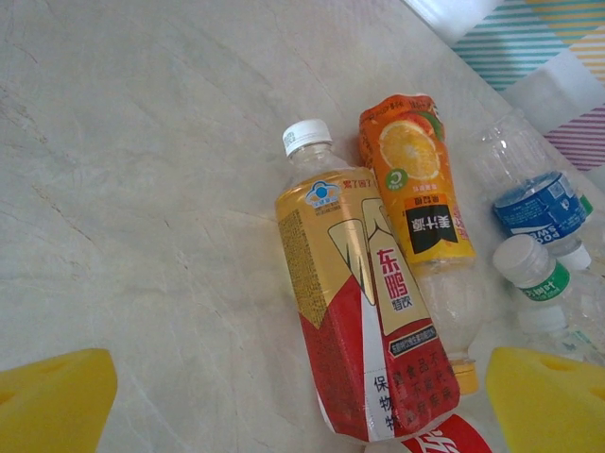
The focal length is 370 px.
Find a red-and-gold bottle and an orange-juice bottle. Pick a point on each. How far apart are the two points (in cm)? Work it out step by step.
Red-and-gold bottle: pixel (363, 312), depth ≈ 18.5 cm
Orange-juice bottle: pixel (416, 188), depth ≈ 24.6 cm
Difference in the image plane ≈ 8.3 cm
Depth difference = 24.6 − 18.5 = 6.1 cm
Distance = √(difference in the image plane² + depth difference²) = √(8.3² + 6.1²) = 10.3 cm
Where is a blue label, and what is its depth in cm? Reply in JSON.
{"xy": [540, 203], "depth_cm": 32.3}
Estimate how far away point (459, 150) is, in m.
0.364
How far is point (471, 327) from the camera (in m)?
0.233
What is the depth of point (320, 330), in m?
0.200
